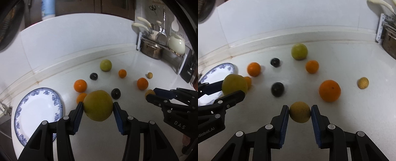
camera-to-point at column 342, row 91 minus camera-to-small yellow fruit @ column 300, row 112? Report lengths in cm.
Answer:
Around 8.7 cm deeper.
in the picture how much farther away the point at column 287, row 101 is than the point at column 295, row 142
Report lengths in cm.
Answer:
5.9 cm more distance.
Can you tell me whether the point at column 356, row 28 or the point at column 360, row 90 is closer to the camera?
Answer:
Looks like the point at column 360, row 90.
